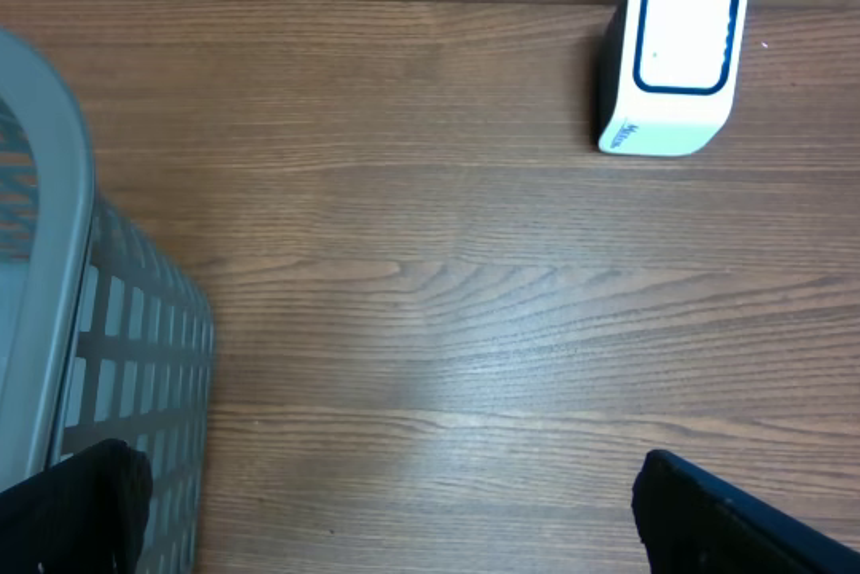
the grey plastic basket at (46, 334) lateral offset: Left by 3.9 in
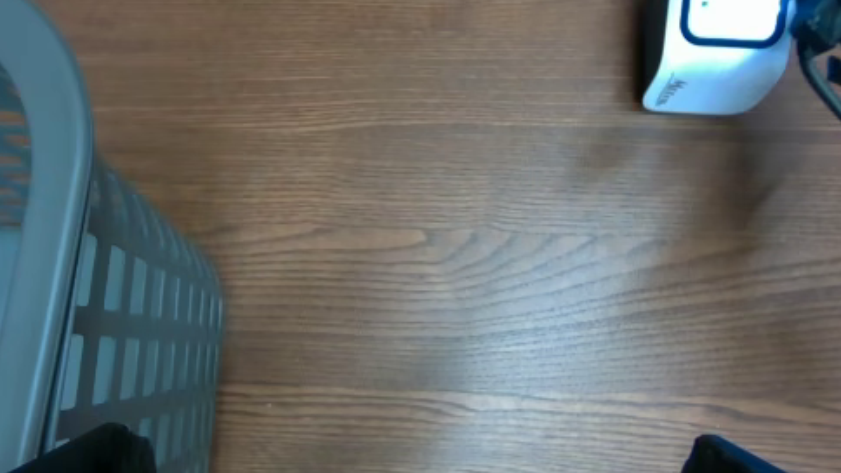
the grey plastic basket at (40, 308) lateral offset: Left by 3.9 in
